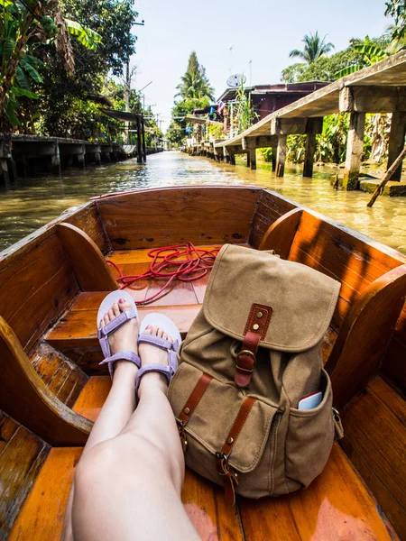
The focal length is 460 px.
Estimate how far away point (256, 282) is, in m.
0.800
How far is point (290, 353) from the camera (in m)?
0.745
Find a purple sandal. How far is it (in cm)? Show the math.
Position in the image: (115, 327)
Opposite edges: (112, 378), (115, 291)
Span in the image = √((115 − 112)² + (378 − 291)²) = 87 px
True span ≈ 19.8 cm
Depth = focal length × true span / span in the image = 460 × 19.8 / 87 = 104.7 cm
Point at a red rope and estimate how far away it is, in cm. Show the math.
Position in the image: (165, 264)
Opposite edges: (116, 280), (217, 252)
Span in the image = √((217 − 116)² + (280 − 252)²) = 105 px
True span ≈ 35.2 cm
Depth = focal length × true span / span in the image = 460 × 35.2 / 105 = 154.2 cm
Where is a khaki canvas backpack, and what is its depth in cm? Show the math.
Position in the image: (256, 376)
Opposite edges: (249, 497), (265, 252)
Span in the image = √((265 − 249)² + (497 − 252)²) = 246 px
True span ≈ 40.5 cm
Depth = focal length × true span / span in the image = 460 × 40.5 / 246 = 75.7 cm
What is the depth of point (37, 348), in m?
1.027
